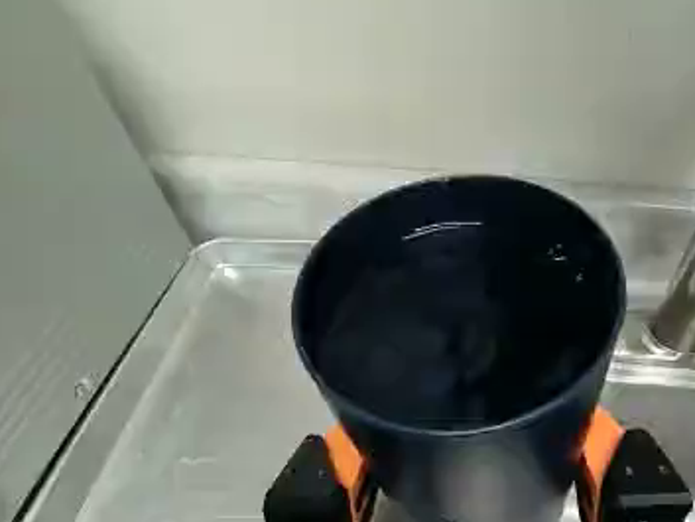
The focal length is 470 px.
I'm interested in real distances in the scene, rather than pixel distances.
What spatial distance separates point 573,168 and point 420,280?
13.23 inches

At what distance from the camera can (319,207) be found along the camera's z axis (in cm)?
50.3

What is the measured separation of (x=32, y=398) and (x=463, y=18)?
410 mm

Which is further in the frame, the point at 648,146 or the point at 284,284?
the point at 284,284

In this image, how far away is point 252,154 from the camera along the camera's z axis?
0.519 meters

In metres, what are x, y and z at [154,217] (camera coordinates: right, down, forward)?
(-0.166, -0.035, 0.489)

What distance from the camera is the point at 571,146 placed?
40.4 centimetres

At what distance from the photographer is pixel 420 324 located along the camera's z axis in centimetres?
15.1

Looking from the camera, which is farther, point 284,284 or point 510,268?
point 284,284

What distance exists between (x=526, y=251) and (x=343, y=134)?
0.356m

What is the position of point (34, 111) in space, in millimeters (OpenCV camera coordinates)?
(-196, -93, 380)

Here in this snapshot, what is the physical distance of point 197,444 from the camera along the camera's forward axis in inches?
15.97

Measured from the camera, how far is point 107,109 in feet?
1.435

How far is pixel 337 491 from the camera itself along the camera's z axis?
130 millimetres

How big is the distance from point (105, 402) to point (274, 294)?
171mm

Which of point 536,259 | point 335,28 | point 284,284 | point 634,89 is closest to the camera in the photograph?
point 536,259

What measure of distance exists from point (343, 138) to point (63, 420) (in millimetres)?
320

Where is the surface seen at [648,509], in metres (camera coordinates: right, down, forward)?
(0.079, 0.066, 0.103)

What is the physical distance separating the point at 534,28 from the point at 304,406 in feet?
1.154

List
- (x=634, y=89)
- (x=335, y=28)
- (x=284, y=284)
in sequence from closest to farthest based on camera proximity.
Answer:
(x=634, y=89)
(x=335, y=28)
(x=284, y=284)

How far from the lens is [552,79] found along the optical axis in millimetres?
374

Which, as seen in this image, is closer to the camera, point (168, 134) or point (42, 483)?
point (42, 483)

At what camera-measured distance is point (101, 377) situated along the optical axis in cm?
42.9
